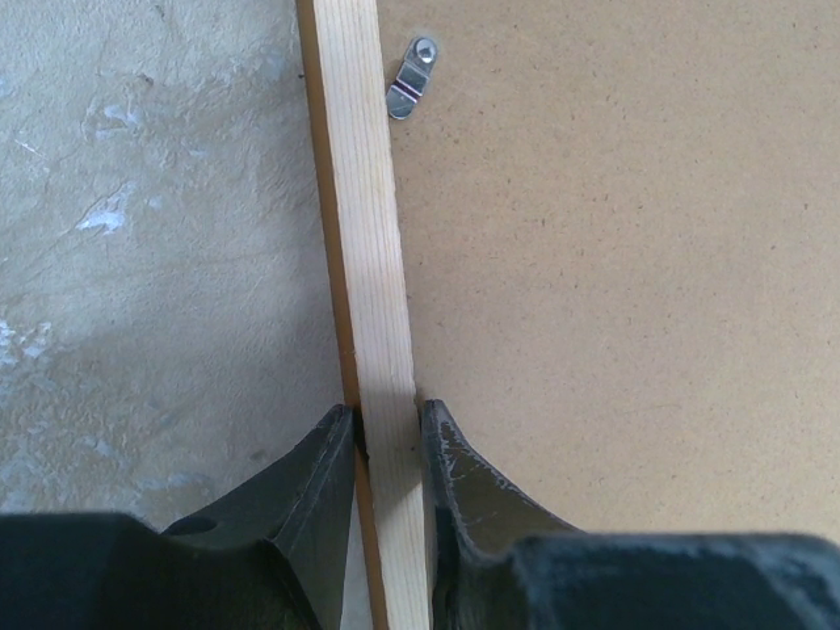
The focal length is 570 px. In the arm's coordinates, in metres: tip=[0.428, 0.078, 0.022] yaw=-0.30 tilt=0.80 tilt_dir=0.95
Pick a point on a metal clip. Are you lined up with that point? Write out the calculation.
Metal clip: at (414, 75)
Spot straight below the gripper: (391, 415)
Offset right in the picture: about 0.006 m
Offset up in the picture: about 0.089 m
Picture right, in the arm's axes = (cos(yaw), sin(yaw)) = (cos(-0.30), sin(-0.30)) = (0.955, -0.296)
Picture up, in the arm's axes = (-sin(yaw), cos(yaw)) = (0.296, 0.955)
Move = offset right * picture right + offset up * picture up = 0.006 * (0.955, -0.296) + 0.089 * (0.296, 0.955) = (0.032, 0.083) m
Goal = tip + move = (0.428, 0.078) + (0.032, 0.083) = (0.460, 0.161) m
Length of the move = sqrt(0.032^2 + 0.083^2) = 0.089 m
Lined up (within 0.02 m)? 0.089 >= 0.02, so no
